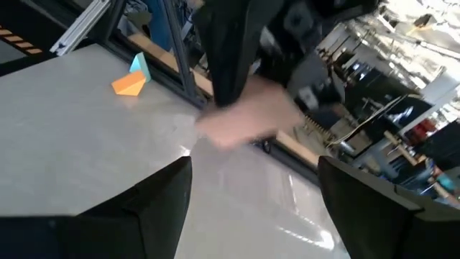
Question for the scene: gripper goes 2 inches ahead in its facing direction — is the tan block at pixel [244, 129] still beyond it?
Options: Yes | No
No
